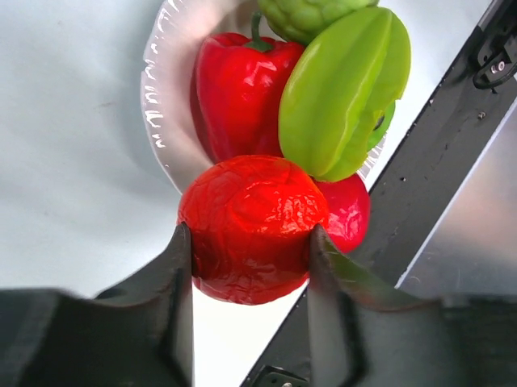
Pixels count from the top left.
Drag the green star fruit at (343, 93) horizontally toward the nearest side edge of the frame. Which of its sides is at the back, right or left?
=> left
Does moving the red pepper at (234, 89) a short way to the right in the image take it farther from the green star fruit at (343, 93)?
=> no
